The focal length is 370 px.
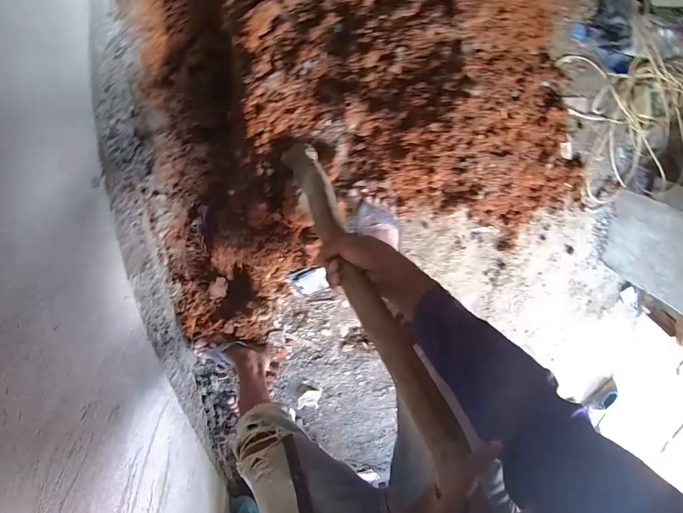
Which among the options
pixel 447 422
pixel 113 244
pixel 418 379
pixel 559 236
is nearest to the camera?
pixel 447 422

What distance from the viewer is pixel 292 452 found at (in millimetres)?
581

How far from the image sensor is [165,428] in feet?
2.688

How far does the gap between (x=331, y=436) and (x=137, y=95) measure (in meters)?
1.364

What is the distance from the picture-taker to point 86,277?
22.71 inches

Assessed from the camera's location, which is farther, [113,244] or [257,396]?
[257,396]

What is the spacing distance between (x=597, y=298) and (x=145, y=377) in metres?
1.619

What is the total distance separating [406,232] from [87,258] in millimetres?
782

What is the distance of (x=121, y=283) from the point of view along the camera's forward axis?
0.717 meters

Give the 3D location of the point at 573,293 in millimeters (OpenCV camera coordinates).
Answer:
(891, 134, 1205)

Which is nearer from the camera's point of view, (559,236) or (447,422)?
(447,422)

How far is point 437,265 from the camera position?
1.051 metres

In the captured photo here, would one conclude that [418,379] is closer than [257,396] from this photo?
Yes

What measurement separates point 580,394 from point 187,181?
2.045 m

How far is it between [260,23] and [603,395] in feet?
7.150

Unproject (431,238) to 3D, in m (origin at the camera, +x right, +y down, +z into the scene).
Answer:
(0.251, -0.052, 1.013)

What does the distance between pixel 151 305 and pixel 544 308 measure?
1310mm

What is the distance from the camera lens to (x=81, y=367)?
0.521 m

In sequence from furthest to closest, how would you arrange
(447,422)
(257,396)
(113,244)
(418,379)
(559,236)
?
(559,236) → (257,396) → (113,244) → (418,379) → (447,422)

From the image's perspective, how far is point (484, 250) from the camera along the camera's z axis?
1073 millimetres

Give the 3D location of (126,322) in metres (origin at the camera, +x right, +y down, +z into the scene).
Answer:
(-0.489, 0.144, 0.722)

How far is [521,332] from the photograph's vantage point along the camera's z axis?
124.1 centimetres

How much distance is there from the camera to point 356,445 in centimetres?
138.6
